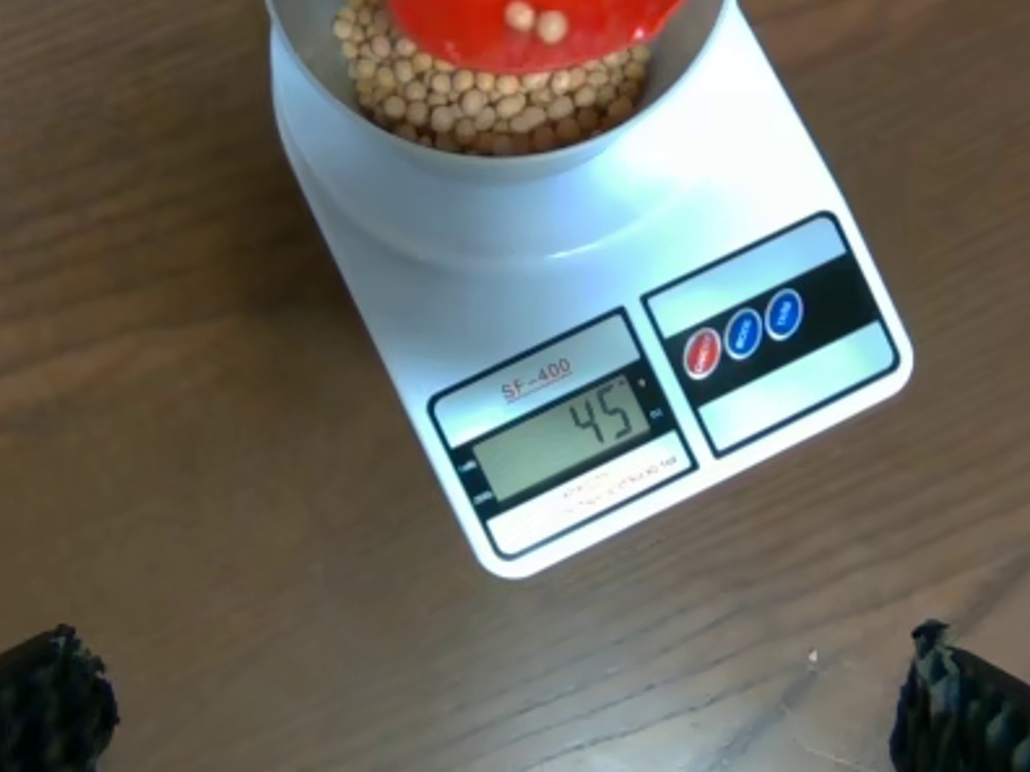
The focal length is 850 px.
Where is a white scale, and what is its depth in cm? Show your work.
Location: (578, 318)
Edge pixels: (365, 323), (800, 117)
Apparent span = √((800 − 365)² + (323 − 117)²) = 481 px
Physical span ≈ 15.1 cm
Depth = focal length × physical span / apparent span = 850 × 15.1 / 481 = 26.7 cm
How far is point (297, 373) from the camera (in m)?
0.28
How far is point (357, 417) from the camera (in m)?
0.28
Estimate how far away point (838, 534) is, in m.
0.27
